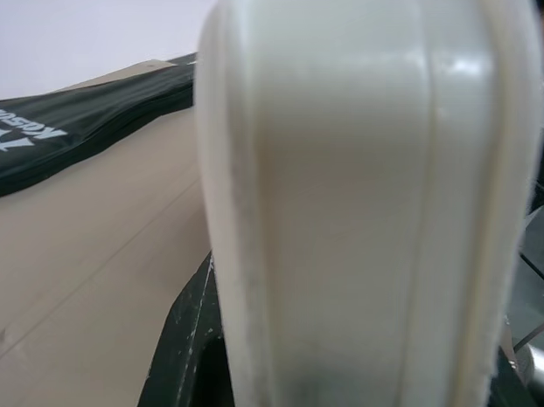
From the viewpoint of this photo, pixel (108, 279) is 12.5 inches away.
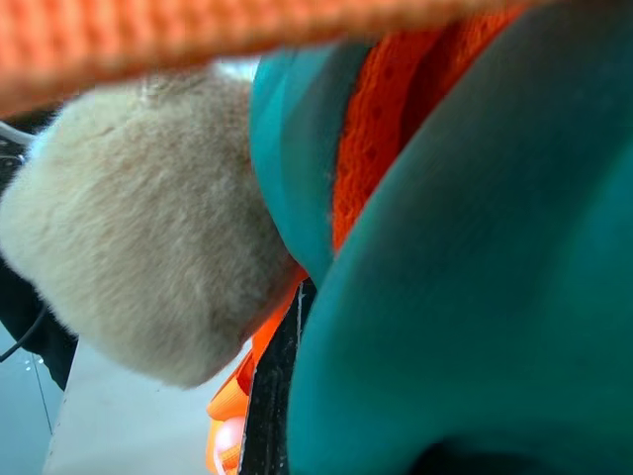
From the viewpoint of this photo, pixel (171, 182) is 2.9 inches away.
